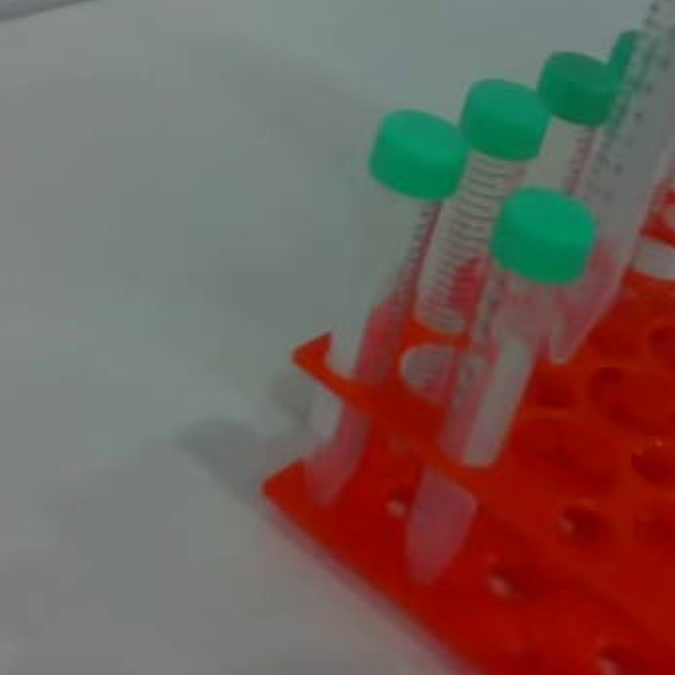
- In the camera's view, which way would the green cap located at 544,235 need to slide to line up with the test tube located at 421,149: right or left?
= left
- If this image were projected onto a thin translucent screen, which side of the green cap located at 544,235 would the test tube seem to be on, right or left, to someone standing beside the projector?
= left
